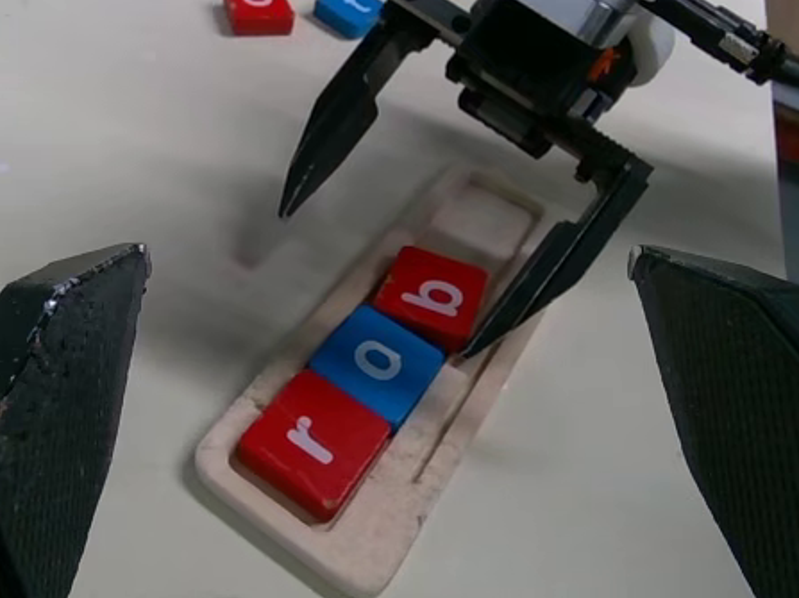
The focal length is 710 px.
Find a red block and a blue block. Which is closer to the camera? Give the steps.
Red block: at (317, 440), depth ≈ 20.1 cm
Blue block: at (381, 363), depth ≈ 22.4 cm
Compare the depths: 20.1 < 22.4
Answer: red block
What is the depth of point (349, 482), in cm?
19.5
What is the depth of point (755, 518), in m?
0.072
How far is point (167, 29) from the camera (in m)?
0.354
